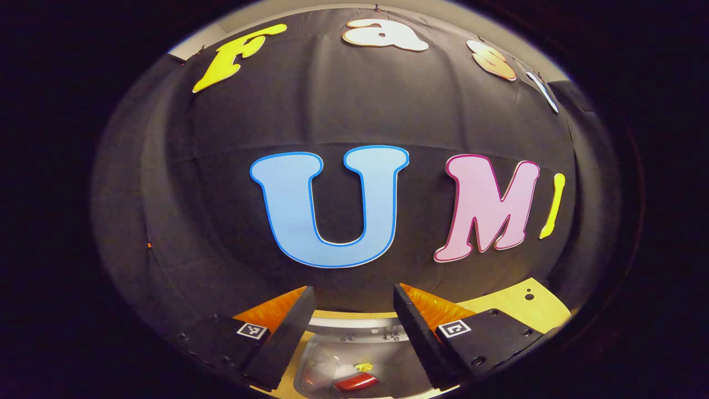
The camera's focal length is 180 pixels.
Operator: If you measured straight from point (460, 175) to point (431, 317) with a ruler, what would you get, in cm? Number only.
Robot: 35.4
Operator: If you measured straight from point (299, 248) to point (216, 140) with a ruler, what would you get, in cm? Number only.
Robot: 36.9
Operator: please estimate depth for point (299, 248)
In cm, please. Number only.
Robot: 39.9
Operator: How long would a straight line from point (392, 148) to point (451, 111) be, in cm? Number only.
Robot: 18.0
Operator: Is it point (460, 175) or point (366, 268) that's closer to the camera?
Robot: point (460, 175)
